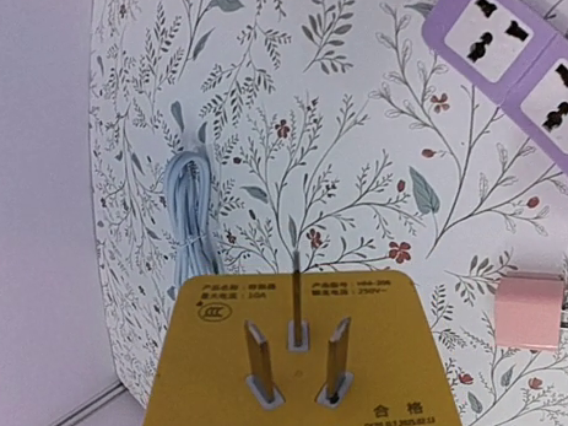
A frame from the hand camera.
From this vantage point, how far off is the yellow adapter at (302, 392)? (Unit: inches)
2.9

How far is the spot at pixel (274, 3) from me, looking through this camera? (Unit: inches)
10.9

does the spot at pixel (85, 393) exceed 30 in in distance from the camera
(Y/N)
Y

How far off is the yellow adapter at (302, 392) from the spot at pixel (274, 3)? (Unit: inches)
10.8

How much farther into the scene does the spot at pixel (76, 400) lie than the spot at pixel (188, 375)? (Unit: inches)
31.8

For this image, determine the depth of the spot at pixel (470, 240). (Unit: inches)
9.8

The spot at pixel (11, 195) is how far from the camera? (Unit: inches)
19.5

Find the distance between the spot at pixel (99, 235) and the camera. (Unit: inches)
25.7

